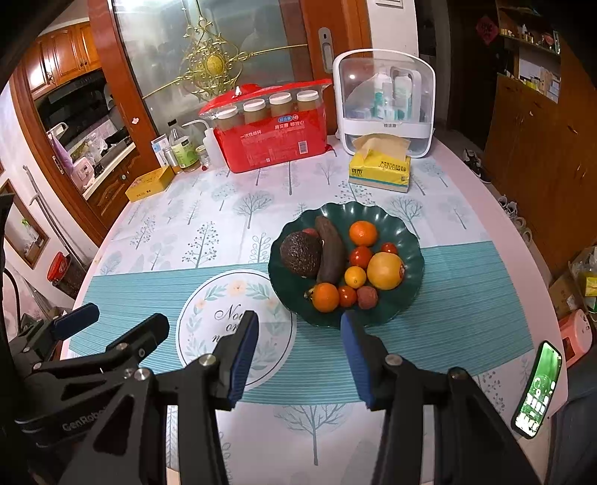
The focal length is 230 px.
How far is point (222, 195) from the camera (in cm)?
54.4
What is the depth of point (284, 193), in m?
0.504
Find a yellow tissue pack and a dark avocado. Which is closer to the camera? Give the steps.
Yellow tissue pack: pixel (380, 164), depth: about 43.2 cm
Dark avocado: pixel (299, 248), depth: about 32.4 cm
Depths: 32.4 < 43.2
Answer: dark avocado
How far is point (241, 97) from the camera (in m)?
0.439
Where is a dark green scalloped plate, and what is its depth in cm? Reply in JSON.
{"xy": [289, 285], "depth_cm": 33.7}
